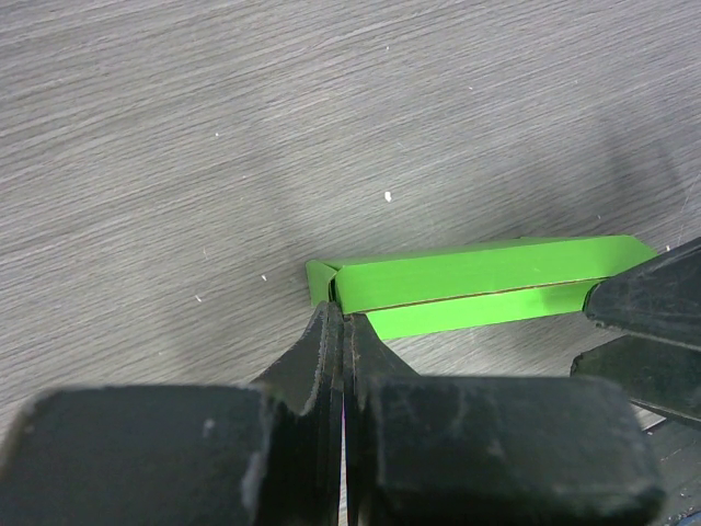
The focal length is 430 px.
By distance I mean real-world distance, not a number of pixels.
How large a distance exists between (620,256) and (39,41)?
11.01 inches

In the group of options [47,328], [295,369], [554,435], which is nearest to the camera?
[554,435]

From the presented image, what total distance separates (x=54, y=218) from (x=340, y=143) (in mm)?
148

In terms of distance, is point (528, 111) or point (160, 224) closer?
point (160, 224)

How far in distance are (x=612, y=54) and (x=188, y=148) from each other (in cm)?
26.2

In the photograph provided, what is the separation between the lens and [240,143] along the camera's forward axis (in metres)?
0.225

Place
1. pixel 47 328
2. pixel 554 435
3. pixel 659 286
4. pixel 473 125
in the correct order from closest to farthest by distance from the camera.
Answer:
pixel 554 435 → pixel 659 286 → pixel 47 328 → pixel 473 125

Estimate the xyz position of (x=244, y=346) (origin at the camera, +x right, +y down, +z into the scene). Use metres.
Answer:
(-0.055, 0.042, 0.222)

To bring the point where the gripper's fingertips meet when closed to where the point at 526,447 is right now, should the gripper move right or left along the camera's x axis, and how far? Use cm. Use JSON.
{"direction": "right", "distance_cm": 1.6}

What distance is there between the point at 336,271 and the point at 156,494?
12.3 centimetres

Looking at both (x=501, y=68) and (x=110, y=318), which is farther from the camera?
(x=501, y=68)

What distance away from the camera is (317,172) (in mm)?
231

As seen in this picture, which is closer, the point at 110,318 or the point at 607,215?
the point at 110,318

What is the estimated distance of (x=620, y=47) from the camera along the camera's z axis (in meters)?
0.268

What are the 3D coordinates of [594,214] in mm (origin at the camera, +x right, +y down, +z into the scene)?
(148, -31, 261)

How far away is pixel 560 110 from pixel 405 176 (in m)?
0.108

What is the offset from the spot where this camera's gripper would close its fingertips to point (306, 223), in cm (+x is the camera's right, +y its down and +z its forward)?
(-2.1, -4.1, 8.0)

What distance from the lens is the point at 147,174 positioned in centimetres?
21.6

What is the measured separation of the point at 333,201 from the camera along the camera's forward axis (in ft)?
0.763

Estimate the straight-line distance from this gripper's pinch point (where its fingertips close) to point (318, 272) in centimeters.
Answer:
4.4

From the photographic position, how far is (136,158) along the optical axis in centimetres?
21.5

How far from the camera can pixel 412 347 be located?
23.8 cm

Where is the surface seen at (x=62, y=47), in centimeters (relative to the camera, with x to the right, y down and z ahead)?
(-14.3, -10.8, 21.0)

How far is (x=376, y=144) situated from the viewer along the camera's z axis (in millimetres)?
238

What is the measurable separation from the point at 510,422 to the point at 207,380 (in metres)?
0.210

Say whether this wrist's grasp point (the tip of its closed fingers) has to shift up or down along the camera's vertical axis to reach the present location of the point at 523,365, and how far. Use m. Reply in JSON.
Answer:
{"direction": "down", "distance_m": 0.040}

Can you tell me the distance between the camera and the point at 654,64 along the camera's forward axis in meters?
0.272
